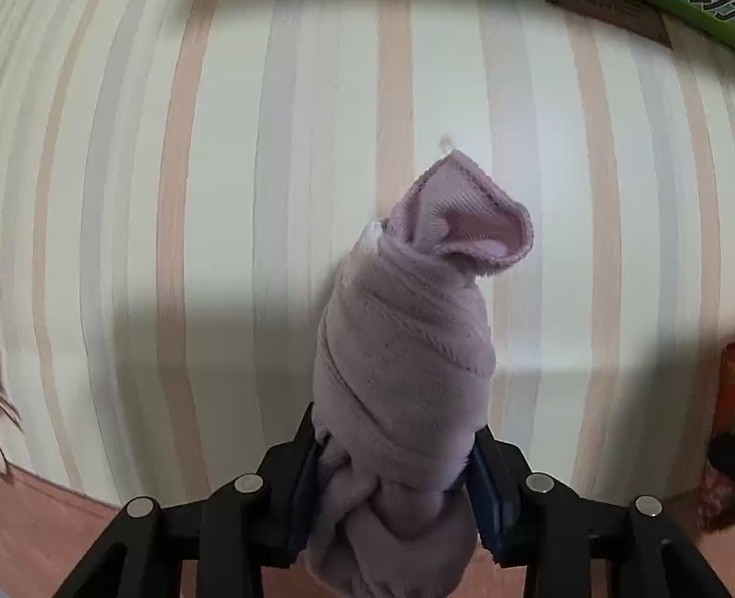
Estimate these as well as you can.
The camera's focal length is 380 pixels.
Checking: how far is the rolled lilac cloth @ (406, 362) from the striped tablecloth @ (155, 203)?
Best guess: 9.8 centimetres.
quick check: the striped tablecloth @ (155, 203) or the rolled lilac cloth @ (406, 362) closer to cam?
the rolled lilac cloth
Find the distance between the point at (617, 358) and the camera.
I'd estimate 11.0 centimetres.
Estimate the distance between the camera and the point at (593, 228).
About 10.6 centimetres.
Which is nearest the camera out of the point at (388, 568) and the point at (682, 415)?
The point at (388, 568) is nearer.
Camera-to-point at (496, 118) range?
10.4 centimetres, roughly.
